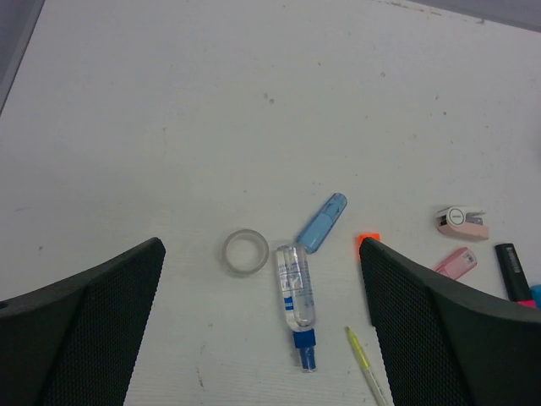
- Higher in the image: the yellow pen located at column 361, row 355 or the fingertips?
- The fingertips.
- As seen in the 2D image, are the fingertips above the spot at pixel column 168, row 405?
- Yes.
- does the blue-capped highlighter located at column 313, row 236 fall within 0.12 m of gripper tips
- No.
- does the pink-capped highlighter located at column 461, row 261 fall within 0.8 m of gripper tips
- Yes.
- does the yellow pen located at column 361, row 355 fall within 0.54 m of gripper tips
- Yes.
